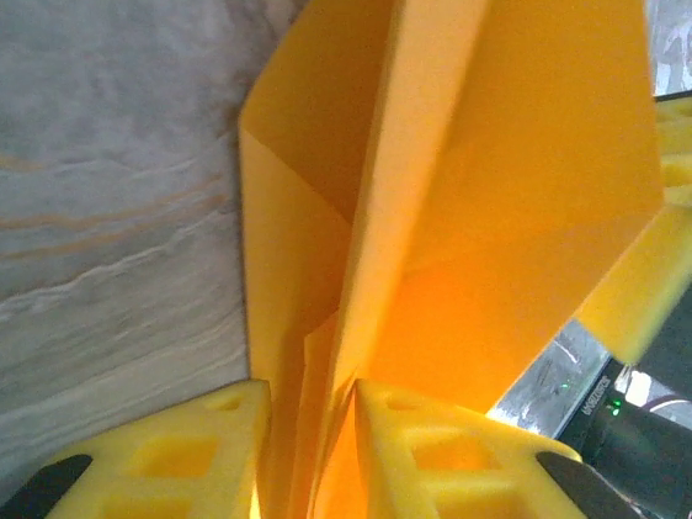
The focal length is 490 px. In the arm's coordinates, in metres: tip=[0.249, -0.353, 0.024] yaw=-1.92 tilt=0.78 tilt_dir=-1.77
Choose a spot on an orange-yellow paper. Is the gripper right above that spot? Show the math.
Orange-yellow paper: at (450, 162)
Where the gripper would land: (307, 403)
Offset right in the picture ≈ 0.032 m
Offset up in the picture ≈ 0.044 m
Picture right, in the arm's axes = (cos(yaw), sin(yaw)) = (cos(-1.92), sin(-1.92)) = (-0.342, -0.940)
Picture up, in the arm's axes = (-sin(yaw), cos(yaw)) = (0.940, -0.342)
Move = offset right × picture right + offset up × picture up = 0.032 × (-0.342, -0.940) + 0.044 × (0.940, -0.342) = (0.030, -0.045) m
Target = tip + move = (0.249, -0.353) + (0.030, -0.045) = (0.279, -0.398) m
Distance to move = √(0.030² + (-0.045)²) = 0.054 m
Lined up (within 0.02 m)? 0.054 ≥ 0.02, so no
